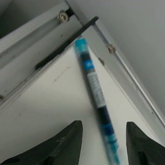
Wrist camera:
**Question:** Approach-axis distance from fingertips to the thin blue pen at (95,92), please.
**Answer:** About 1.2 inches along the axis.

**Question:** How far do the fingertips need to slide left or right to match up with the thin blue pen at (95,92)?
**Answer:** Roughly 0.3 inches left for the thin blue pen at (95,92).

